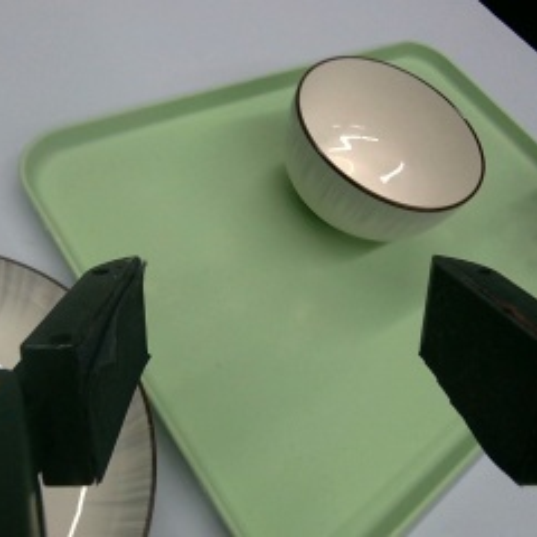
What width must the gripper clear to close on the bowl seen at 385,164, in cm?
Looks like 11.2 centimeters.
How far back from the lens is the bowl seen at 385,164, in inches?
12.5 inches from the camera.
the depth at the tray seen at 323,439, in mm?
I'd say 234 millimeters.
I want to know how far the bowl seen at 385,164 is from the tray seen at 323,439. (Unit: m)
Best guess: 0.180 meters.
